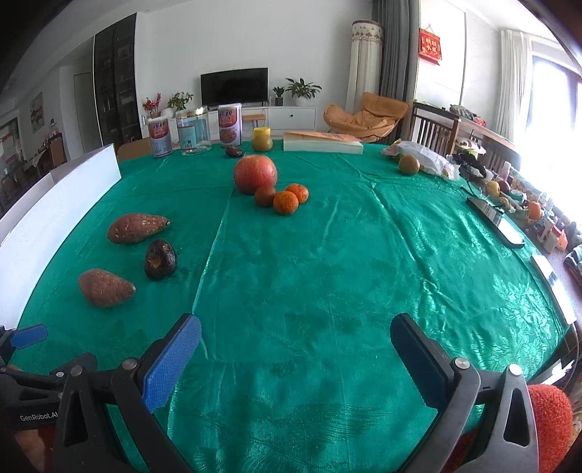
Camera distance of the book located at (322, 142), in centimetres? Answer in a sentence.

The camera sees the book located at (322, 142) at a depth of 53.6 cm.

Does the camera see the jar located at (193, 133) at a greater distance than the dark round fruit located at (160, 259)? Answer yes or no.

Yes.

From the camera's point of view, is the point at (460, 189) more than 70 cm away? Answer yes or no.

No.

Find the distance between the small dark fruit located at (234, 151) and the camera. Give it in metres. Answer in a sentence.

From the viewpoint of this photo, the small dark fruit located at (234, 151) is 0.485 m away.

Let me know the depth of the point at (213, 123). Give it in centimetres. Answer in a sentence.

In this image, the depth of the point at (213, 123) is roughly 260.7 cm.

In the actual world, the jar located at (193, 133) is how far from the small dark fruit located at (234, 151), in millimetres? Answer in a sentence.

The actual distance between the jar located at (193, 133) and the small dark fruit located at (234, 151) is close to 149 mm.

